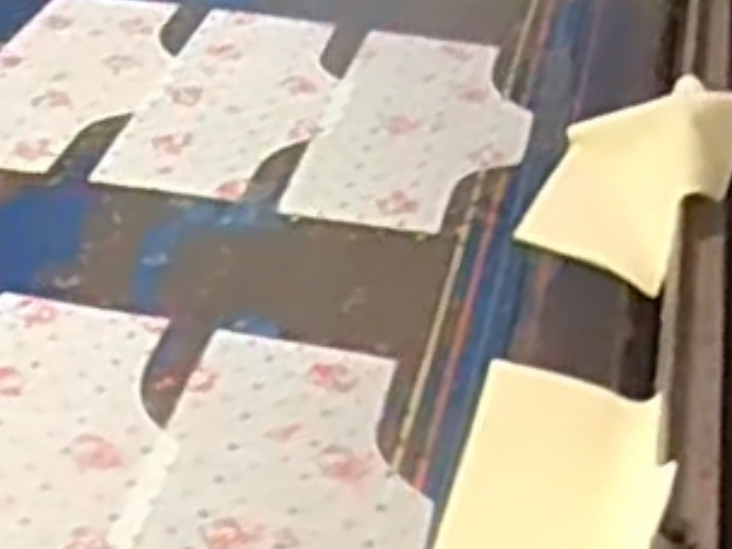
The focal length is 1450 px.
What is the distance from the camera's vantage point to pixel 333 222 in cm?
108.8

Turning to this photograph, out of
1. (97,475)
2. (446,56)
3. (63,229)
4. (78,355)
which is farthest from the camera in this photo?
(446,56)

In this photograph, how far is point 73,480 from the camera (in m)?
0.844

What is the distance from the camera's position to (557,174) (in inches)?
45.68

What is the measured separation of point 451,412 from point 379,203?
0.839ft

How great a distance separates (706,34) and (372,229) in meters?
0.531

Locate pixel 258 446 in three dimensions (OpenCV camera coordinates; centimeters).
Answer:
(-6.5, 10.3, 87.2)

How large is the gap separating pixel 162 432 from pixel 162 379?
53 millimetres

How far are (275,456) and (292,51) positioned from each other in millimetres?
555

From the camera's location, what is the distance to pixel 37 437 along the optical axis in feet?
2.867

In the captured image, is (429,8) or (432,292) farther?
(429,8)

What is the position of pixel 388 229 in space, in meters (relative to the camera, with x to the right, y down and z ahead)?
(0.017, -0.033, 1.079)

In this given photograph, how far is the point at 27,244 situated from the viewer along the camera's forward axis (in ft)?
3.440

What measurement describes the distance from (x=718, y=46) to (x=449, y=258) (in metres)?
0.508

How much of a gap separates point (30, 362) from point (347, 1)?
2.036 feet

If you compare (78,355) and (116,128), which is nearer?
(78,355)

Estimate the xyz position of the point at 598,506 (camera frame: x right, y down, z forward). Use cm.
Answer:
(13.1, 13.1, 83.2)

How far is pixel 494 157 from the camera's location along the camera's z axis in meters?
1.173

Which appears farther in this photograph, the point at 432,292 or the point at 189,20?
the point at 189,20

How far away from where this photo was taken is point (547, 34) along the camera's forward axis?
137.4 cm

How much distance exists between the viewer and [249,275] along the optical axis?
1.029 metres

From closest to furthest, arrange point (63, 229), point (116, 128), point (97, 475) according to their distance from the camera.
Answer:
point (97, 475) < point (63, 229) < point (116, 128)

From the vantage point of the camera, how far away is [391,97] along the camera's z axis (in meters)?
1.262
